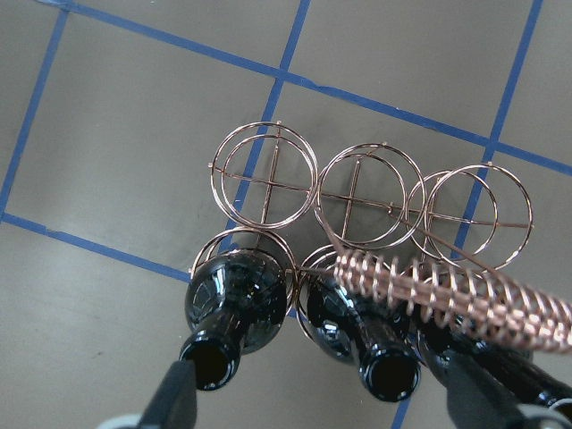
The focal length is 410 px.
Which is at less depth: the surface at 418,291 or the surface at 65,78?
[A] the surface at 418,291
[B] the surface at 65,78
[A] the surface at 418,291
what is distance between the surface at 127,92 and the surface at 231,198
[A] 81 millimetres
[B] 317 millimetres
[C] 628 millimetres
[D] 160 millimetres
[D] 160 millimetres
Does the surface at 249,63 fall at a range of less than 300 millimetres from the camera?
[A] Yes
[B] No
[B] No
